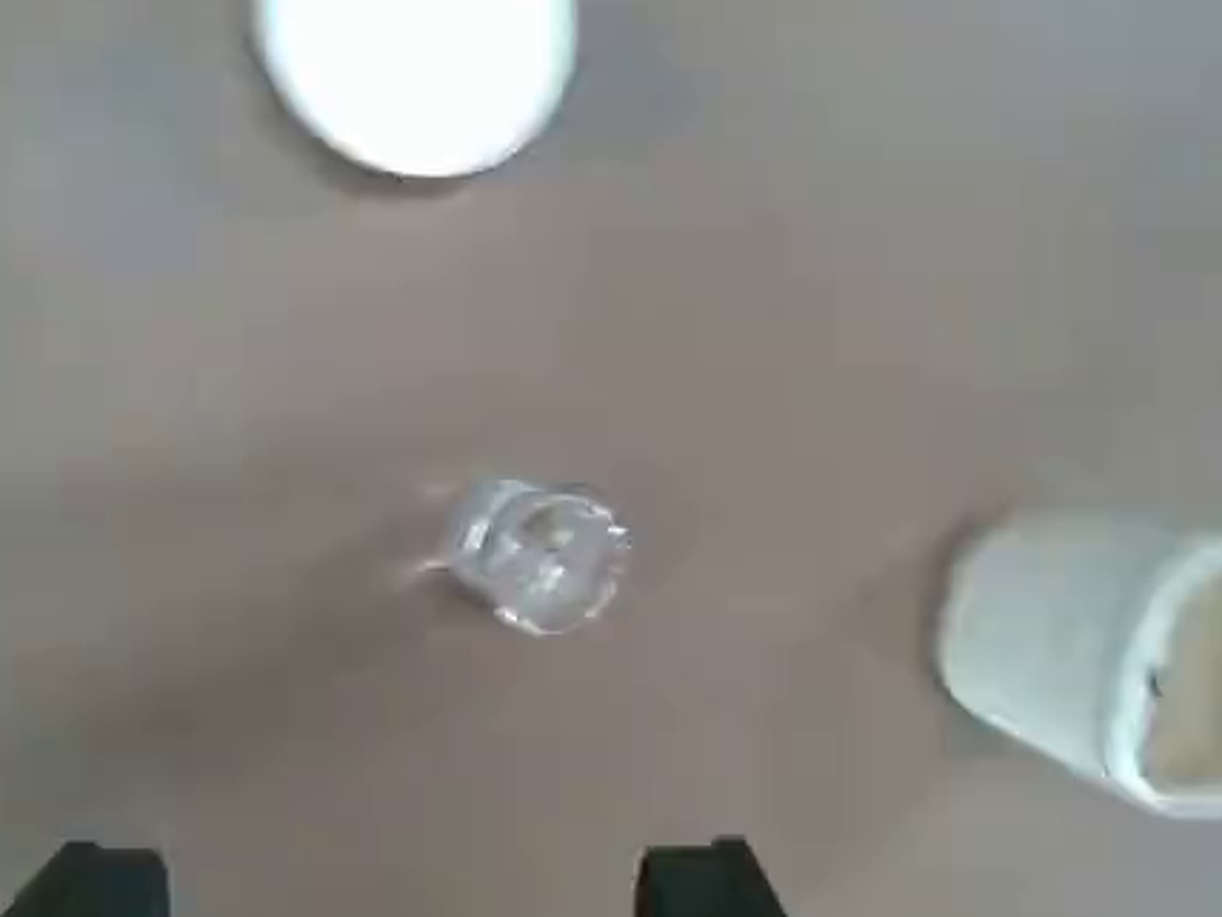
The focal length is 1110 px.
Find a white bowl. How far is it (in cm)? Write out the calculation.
Pixel: (418, 15)
Edge pixels: (255, 11), (575, 11)
Span in pixels = 575 - 255 = 320 px
Physical span ~ 12.9 cm
Depth = focal length * physical span / span in pixels = 1110 * 12.9 / 320 = 44.7 cm
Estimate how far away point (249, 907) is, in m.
0.514
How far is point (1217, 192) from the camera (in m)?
0.643
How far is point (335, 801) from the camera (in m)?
0.519
